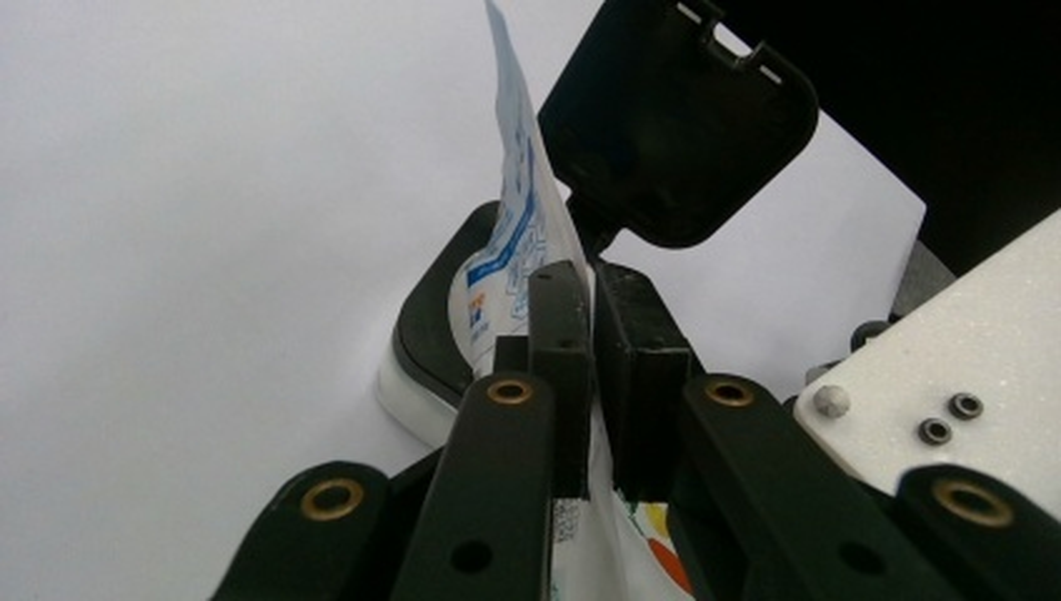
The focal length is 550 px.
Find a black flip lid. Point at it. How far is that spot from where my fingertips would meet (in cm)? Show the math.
Where the fingertips would meet: at (579, 310), depth ≈ 11.2 cm
Black flip lid: at (676, 118), depth ≈ 16.8 cm
Ahead = object depth − fingertip depth = 16.8 − 11.2 = 5.6 cm
Right of the fingertips ≈ 3.5 cm
Down from the fingertips ≈ -5.8 cm
Straight-line distance = √(ahead² + right² + down²) = √(5.6² + 3.5² + (-5.8)²) = 8.8 cm
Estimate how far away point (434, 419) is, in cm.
21.4
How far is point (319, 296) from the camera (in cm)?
24.1
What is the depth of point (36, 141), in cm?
22.5
